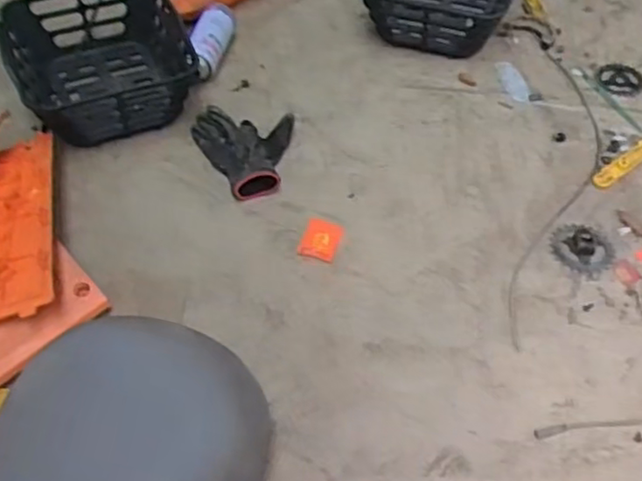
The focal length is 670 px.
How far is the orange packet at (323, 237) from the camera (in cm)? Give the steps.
Edge pixels: (327, 220), (313, 258)
Actual size ≈ 5.6 cm
Apparent size = √((327 - 313)² + (258 - 220)²) = 40 px
Distance from the camera = focal length × actual size / apparent size = 670 × 5.6 / 40 = 93.8 cm
